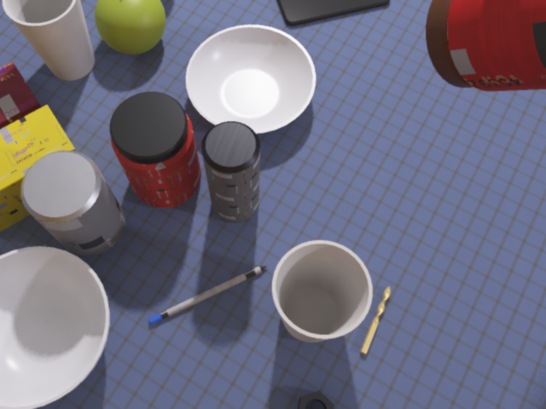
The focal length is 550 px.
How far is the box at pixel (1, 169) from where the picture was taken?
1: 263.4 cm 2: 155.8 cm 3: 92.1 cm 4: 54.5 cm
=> 4
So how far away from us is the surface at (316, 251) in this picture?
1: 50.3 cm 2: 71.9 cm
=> 1
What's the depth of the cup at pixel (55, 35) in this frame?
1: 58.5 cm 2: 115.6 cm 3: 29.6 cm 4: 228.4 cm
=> 1
